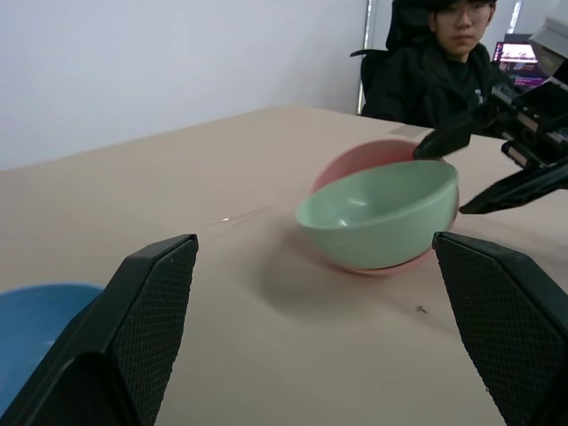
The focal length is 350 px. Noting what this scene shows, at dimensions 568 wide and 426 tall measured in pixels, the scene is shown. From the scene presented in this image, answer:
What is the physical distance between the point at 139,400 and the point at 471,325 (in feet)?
0.245

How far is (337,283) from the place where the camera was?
29.0 centimetres

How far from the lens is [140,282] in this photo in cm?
6.8

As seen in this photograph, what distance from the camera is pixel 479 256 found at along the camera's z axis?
8.0cm

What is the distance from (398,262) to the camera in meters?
0.262

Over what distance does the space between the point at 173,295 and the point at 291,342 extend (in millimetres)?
173

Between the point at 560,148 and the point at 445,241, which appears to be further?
the point at 560,148

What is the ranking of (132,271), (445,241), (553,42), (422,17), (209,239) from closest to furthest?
(132,271)
(445,241)
(553,42)
(209,239)
(422,17)

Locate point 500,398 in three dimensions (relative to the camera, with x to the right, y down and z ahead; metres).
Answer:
(0.045, 0.039, 0.073)

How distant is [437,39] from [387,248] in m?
0.946

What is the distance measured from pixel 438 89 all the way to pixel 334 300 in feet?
2.934

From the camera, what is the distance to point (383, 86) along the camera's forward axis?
1.002 m

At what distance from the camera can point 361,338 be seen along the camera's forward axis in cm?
23.9

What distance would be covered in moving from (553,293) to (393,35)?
1.128 m

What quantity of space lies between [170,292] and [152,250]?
0.036 ft

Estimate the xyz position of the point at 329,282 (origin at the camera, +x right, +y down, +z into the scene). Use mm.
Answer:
(38, 57, 292)

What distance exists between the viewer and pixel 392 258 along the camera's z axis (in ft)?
0.854

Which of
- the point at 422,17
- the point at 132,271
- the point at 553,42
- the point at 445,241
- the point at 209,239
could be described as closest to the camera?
the point at 132,271

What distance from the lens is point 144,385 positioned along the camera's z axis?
0.065 meters

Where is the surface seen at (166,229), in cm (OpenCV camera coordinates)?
(-12.9, 1.7, 38.3)

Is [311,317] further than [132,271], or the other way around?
[311,317]

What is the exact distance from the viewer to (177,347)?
3.34 inches

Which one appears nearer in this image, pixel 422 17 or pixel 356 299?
pixel 356 299
